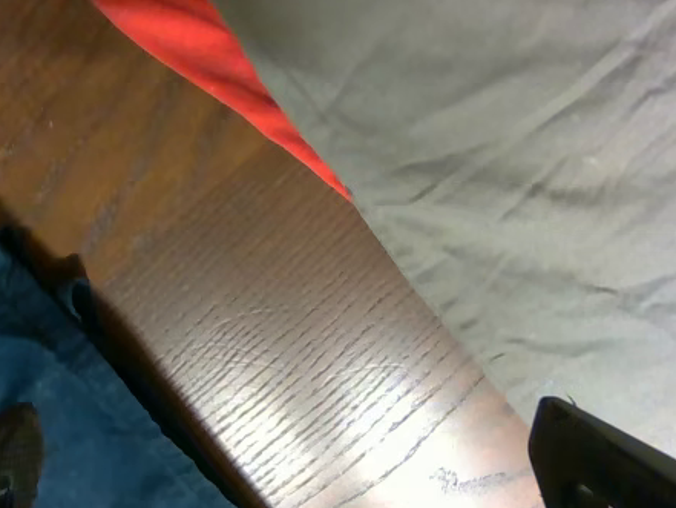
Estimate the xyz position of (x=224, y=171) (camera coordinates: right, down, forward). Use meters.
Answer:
(-0.047, -0.034, 0.202)

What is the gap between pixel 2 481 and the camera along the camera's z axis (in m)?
0.08

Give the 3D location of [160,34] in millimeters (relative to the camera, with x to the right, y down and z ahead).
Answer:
(-66, -82, 180)

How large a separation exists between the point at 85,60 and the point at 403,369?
7.48 inches

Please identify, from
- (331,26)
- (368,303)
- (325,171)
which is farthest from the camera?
(368,303)

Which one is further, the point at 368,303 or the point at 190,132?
the point at 368,303

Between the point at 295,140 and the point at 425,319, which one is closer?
the point at 295,140

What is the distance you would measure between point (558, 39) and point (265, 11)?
10.9 centimetres

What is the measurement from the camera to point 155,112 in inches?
7.55

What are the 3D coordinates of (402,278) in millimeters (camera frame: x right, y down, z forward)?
(28, 11, 227)

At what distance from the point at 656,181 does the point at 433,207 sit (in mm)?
93

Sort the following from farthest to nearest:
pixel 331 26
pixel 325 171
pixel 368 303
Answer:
pixel 368 303 → pixel 325 171 → pixel 331 26

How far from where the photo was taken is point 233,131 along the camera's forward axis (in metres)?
0.20

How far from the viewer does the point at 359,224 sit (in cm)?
21.8

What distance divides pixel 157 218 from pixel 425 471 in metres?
0.18

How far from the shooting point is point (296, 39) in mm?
181

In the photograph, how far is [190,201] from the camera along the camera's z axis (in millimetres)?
202

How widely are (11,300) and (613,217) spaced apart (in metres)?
0.26

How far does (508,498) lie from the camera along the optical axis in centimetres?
26.7

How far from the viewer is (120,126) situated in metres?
0.19

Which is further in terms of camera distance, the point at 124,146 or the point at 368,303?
the point at 368,303

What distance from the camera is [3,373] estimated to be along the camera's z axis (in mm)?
205

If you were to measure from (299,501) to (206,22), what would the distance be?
22.1 cm
